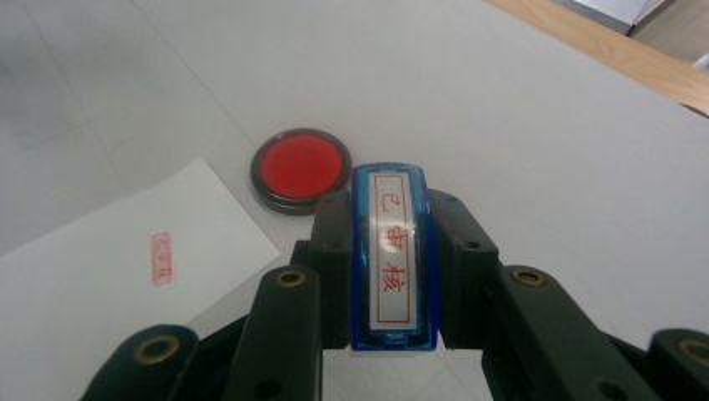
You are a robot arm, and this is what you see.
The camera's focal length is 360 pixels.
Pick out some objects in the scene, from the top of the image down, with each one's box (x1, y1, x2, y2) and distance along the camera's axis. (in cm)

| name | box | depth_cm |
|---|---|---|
| red ink pad | [251, 129, 351, 216] | 24.8 |
| white paper sheet | [0, 160, 278, 401] | 22.6 |

